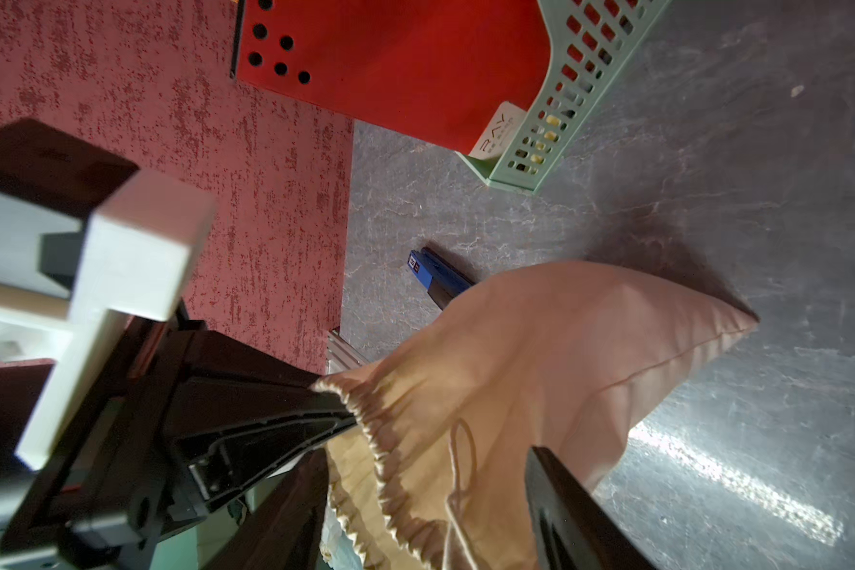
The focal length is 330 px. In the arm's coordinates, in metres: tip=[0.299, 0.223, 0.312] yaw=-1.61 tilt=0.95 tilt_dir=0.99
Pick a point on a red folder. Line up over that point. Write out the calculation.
Red folder: pixel (416, 65)
Where the gripper would land: (646, 358)
Offset right in the picture: about -0.121 m
Offset up in the picture: about 0.196 m
Picture right, in the arm's axes = (cos(yaw), sin(yaw)) = (cos(-1.61), sin(-1.61)) = (-0.039, -0.999)
Picture up, in the arm's axes = (-sin(yaw), cos(yaw)) = (0.999, -0.039)
Move = offset right * picture right + offset up * picture up = -0.121 * (-0.039, -0.999) + 0.196 * (0.999, -0.039) = (0.201, 0.113) m
Target = tip + move = (0.299, 0.223) + (0.201, 0.113) = (0.500, 0.336) m
Distance to move = sqrt(0.201^2 + 0.113^2) = 0.231 m
Lined up already (within 0.02 m)? 0.231 >= 0.02, so no
